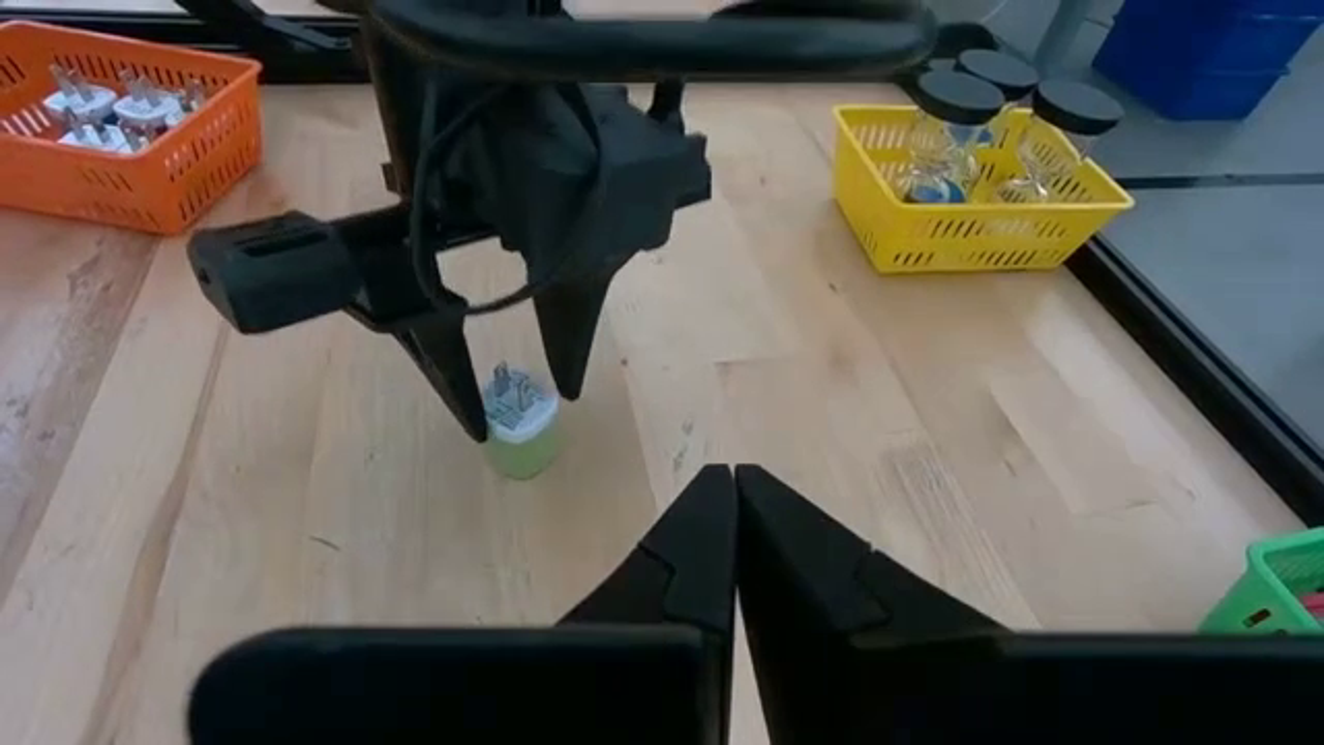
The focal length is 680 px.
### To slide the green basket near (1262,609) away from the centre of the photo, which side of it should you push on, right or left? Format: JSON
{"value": "left"}

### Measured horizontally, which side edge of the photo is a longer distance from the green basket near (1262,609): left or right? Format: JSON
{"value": "left"}

